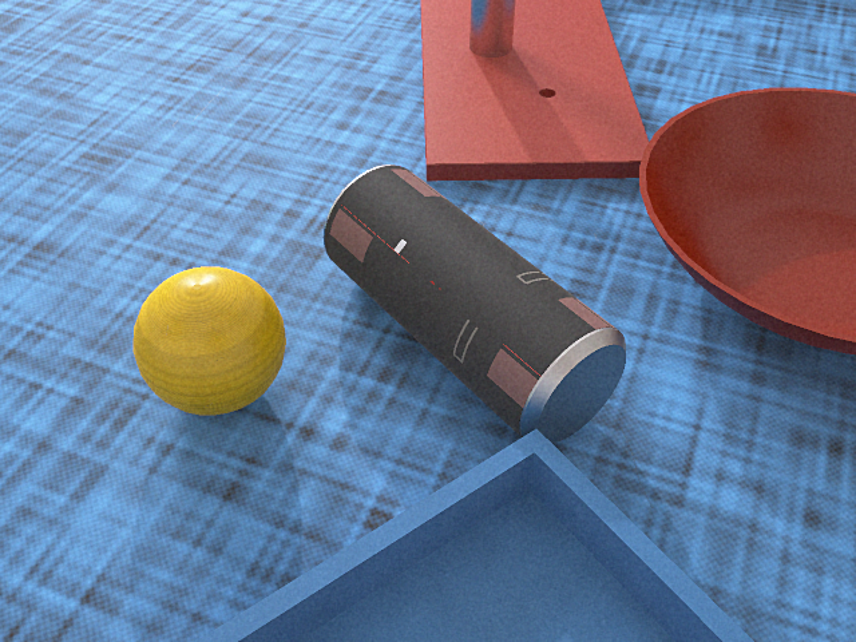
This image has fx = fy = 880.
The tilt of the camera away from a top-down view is 44°.
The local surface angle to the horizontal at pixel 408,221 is 17°.
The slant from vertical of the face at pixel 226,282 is 67°.
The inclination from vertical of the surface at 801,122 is 38°.
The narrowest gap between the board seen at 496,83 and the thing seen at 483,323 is 4.8 centimetres.
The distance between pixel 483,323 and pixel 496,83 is 22.9 centimetres.
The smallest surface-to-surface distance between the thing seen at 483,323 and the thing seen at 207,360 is 3.9 centimetres.
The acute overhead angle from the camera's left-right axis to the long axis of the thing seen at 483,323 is 52°.
